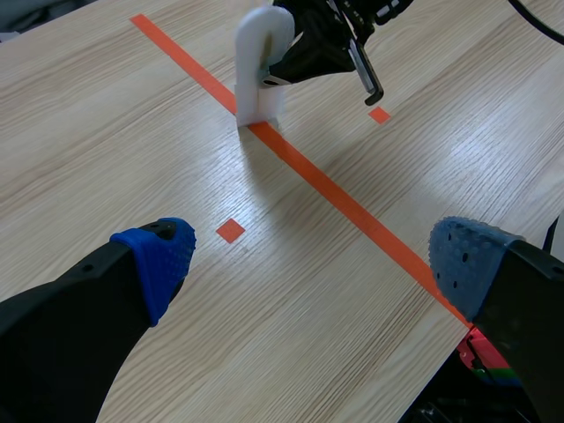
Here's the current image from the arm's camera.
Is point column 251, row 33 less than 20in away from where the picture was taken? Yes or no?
yes

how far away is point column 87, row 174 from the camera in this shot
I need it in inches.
13.8

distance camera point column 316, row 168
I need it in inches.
14.2

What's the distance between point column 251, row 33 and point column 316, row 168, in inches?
5.7

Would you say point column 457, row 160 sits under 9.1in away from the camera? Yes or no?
no

